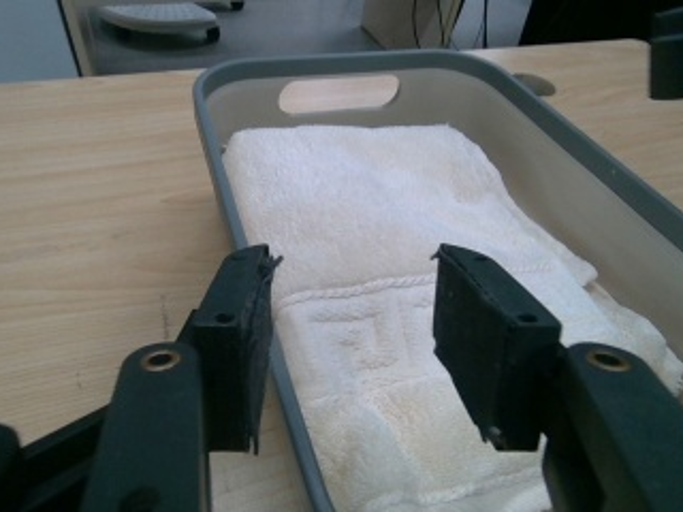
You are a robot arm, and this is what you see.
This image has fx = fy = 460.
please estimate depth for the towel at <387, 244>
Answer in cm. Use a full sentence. Seen from the camera, the towel at <387, 244> lies at a depth of 21.1 centimeters.
